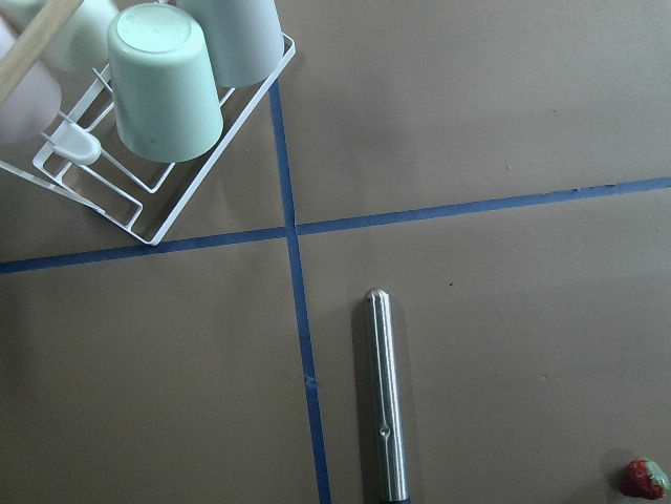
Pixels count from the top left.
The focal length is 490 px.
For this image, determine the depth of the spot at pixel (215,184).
Approximately 44.2 cm.
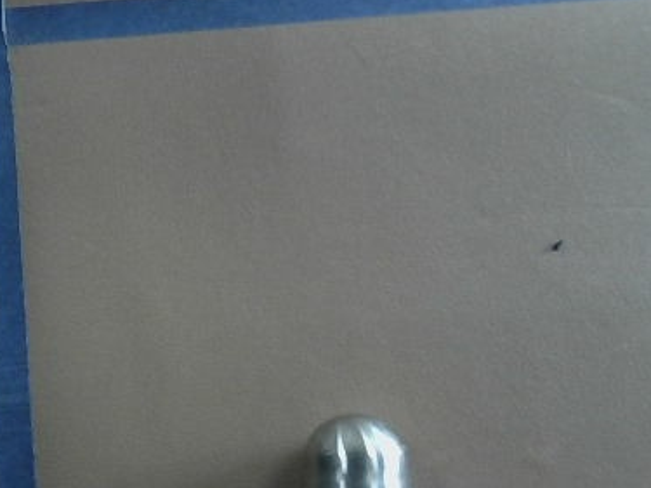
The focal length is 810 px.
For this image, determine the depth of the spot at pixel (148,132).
Approximately 20.0 cm.
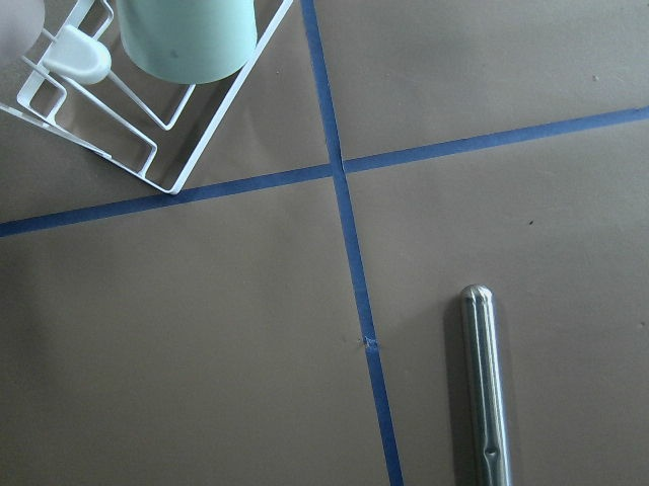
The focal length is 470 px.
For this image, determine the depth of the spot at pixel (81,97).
Approximately 34.6 cm.
